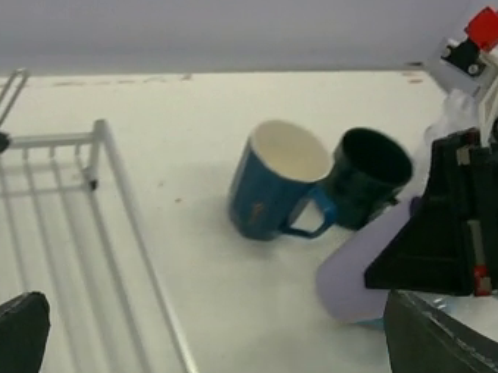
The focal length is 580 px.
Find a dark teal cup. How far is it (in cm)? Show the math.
Position in the image: (284, 165)
Edge pixels: (282, 121), (282, 234)
Apparent size = 234 − 121 = 113 px
Actual size ≈ 11.2 cm
Depth = focal length × actual size ÷ apparent size = 580 × 11.2 ÷ 113 = 57.5 cm
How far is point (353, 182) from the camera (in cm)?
60.9
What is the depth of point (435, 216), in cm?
36.2
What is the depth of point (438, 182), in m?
0.352
